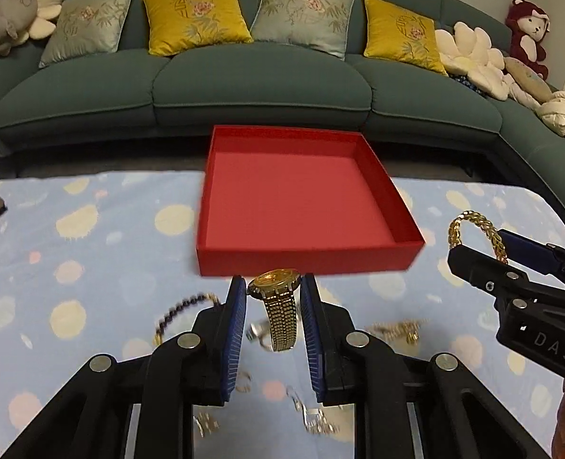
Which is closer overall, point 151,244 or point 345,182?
point 151,244

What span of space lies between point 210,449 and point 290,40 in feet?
4.21

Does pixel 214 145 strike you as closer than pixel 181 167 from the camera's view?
Yes

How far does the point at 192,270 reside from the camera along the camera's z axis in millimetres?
298

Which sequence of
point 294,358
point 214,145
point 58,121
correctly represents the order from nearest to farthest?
1. point 294,358
2. point 214,145
3. point 58,121

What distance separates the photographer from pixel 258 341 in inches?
10.05

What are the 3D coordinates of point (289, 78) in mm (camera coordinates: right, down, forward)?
(24, -466, 825)

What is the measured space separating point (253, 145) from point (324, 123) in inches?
21.46

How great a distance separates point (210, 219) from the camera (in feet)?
1.15

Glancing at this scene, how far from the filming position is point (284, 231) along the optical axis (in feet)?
1.16

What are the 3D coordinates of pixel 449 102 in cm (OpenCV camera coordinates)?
(64.6, -47.3, 92.0)

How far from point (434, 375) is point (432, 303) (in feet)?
0.92

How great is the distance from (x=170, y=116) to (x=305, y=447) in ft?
2.90

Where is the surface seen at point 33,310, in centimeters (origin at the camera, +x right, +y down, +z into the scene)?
(-26.6, 9.4, 22.5)

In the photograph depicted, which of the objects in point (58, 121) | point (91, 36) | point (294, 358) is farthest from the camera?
point (91, 36)

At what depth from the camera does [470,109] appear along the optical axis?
939 millimetres

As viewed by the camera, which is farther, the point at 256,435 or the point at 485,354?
the point at 485,354

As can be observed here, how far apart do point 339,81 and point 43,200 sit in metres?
0.88

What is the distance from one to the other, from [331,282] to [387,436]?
0.27 meters

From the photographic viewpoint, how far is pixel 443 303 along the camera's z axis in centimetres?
30.1

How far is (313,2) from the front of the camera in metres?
0.96

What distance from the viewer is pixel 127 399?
0.197 ft

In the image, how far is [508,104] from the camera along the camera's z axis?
1.05m
